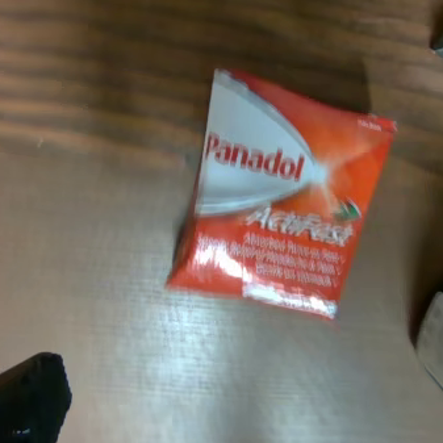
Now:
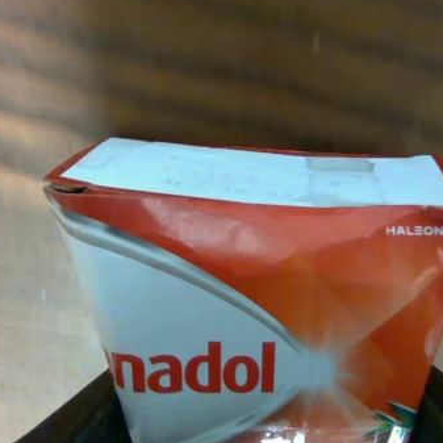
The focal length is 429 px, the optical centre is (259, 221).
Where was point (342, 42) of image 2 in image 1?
[290, 65]
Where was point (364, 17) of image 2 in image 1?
[299, 53]
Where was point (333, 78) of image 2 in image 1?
[288, 83]
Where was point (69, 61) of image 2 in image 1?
[158, 85]
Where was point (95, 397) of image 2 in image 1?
on the gripper
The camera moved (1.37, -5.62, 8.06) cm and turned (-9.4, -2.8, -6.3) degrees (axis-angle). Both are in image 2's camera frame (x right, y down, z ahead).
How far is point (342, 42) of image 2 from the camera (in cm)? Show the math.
In image 1: (290, 65)
Lens distortion: small
With the camera's turn undone = (290, 65) rotated by (9.4, 2.8, 6.3) degrees = (337, -16)
Shift in y = -16 − 42 = -58 px
Pixels from centre = -16 − 221 = -237 px
Depth = (focal length × move down − pixels from centre × move ahead) ÷ shift = (429 × (-5.62) − (-237) × 8.06) ÷ (-58) = (-2410.98 − (-1910.22)) ÷ (-58) = -500.76 ÷ (-58) = 8.6 cm
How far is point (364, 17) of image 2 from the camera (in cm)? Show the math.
In image 1: (299, 53)
Lens distortion: small
With the camera's turn undone = (299, 53) rotated by (9.4, 2.8, 6.3) degrees = (349, -29)
Shift in y = -29 − 17 = -46 px
Pixels from centre = -29 − 221 = -250 px
Depth = (focal length × move down − pixels from centre × move ahead) ÷ shift = (429 × (-5.62) − (-250) × 8.06) ÷ (-46) = (-2410.98 − (-2015)) ÷ (-46) = -395.98 ÷ (-46) = 8.6 cm
